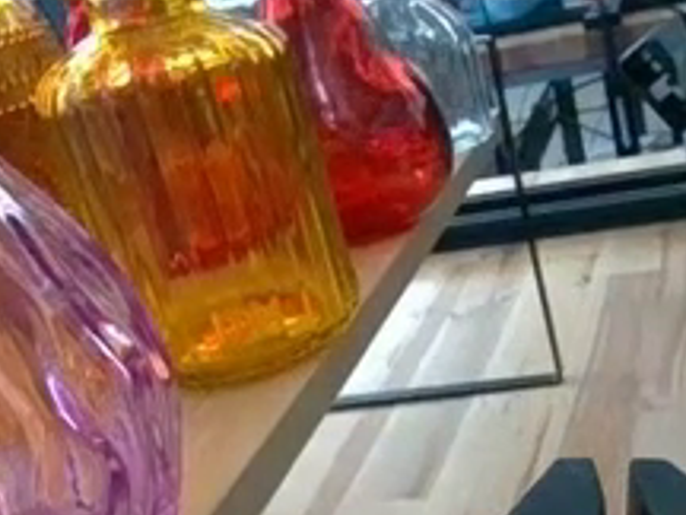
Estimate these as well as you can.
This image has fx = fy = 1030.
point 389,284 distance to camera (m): 0.304
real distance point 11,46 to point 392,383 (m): 0.365
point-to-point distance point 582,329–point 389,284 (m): 0.309
